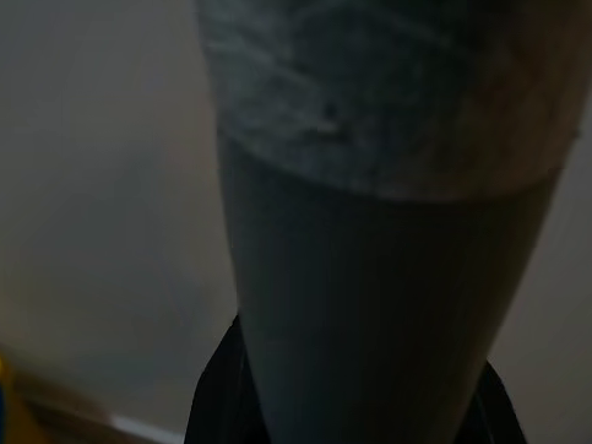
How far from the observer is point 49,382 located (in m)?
0.804

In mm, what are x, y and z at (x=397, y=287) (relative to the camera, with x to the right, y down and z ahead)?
(11, 7, 55)

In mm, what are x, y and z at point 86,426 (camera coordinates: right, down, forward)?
(-345, 336, 825)

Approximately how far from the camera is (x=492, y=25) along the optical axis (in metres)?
0.084

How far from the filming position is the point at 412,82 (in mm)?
83

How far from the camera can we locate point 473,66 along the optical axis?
84mm

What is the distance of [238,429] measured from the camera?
6.3 centimetres

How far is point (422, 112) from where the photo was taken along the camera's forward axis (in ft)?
0.284

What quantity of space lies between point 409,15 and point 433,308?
48 millimetres

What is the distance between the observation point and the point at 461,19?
0.264 ft

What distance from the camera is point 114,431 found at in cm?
81.0

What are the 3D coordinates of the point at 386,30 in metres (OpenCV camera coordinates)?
(0.015, -0.031, 0.081)

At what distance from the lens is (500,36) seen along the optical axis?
8.5 centimetres
